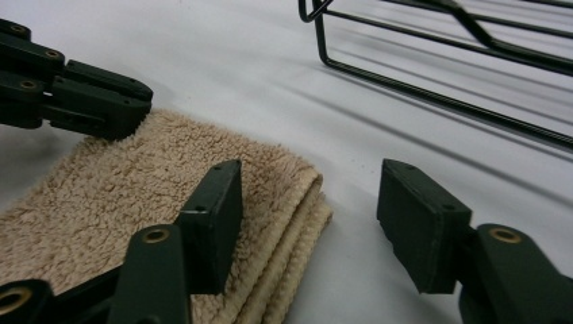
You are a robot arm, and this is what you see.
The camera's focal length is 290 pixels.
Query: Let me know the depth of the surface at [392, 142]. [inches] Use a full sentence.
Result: The surface at [392, 142] appears at a camera distance of 5.2in.
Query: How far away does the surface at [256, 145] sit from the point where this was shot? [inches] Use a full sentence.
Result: The camera is separated from the surface at [256, 145] by 4.4in.
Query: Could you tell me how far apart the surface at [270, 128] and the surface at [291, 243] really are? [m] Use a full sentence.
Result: The direct distance between the surface at [270, 128] and the surface at [291, 243] works out to 0.074m.
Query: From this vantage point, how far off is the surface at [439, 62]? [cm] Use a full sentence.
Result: Seen from the camera, the surface at [439, 62] lies at a depth of 15.3cm.
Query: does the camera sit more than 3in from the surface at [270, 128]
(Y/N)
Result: Y
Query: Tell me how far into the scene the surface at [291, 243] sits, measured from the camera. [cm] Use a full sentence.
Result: Along the camera's viewing axis, the surface at [291, 243] is 9.0cm out.
